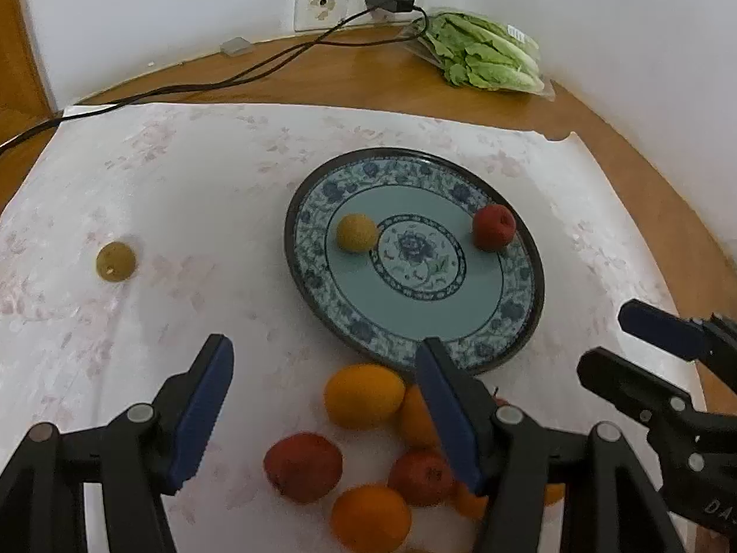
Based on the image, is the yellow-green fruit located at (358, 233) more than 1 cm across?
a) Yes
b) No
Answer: a)
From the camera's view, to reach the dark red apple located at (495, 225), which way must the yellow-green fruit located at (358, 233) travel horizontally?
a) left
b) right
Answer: b)
